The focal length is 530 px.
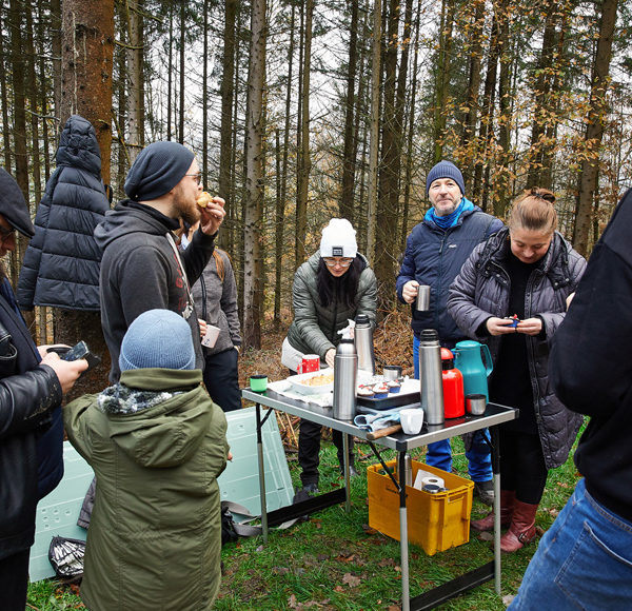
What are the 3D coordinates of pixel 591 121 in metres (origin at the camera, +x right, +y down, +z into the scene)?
(4.90, -3.27, 9.35)

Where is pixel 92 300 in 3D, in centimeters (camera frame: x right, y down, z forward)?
(-141, -3, 332)

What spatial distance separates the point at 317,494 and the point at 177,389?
2.51 meters

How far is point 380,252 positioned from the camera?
11.5 m

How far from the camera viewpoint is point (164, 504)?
2.01 m

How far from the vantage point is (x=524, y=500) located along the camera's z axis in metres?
3.33

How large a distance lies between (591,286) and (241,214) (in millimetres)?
15563

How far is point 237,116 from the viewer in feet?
52.9

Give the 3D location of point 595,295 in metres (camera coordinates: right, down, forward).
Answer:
(0.62, -0.02, 1.17)

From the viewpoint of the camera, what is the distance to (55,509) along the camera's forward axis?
10.5 feet

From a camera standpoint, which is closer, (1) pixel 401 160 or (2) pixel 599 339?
(2) pixel 599 339

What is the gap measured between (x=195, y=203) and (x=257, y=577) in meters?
2.22

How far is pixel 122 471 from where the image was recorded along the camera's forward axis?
6.53ft

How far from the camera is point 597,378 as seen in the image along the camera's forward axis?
3.85ft

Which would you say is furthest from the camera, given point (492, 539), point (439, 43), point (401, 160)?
point (401, 160)

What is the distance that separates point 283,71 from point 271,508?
14.8 m

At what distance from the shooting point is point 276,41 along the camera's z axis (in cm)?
1384

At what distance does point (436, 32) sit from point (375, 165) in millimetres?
3236

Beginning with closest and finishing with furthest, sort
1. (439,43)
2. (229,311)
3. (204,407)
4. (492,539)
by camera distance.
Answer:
(204,407)
(492,539)
(229,311)
(439,43)

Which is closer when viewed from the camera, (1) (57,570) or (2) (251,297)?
(1) (57,570)

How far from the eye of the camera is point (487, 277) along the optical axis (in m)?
3.31

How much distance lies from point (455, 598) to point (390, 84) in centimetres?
1155

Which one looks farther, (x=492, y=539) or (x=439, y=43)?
(x=439, y=43)
